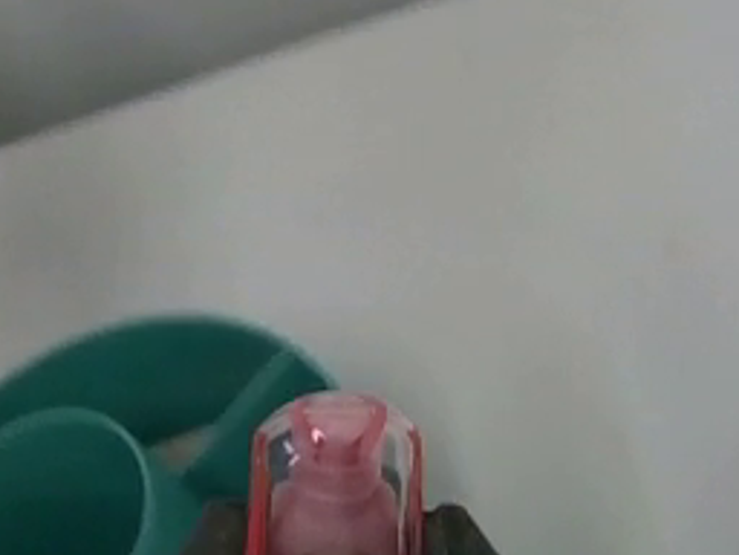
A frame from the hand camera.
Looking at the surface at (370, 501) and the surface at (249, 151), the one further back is the surface at (249, 151).
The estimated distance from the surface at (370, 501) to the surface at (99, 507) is sixteen centimetres.
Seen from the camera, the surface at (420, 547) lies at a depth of fourteen centimetres.
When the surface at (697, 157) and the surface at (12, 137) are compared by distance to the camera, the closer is the surface at (697, 157).
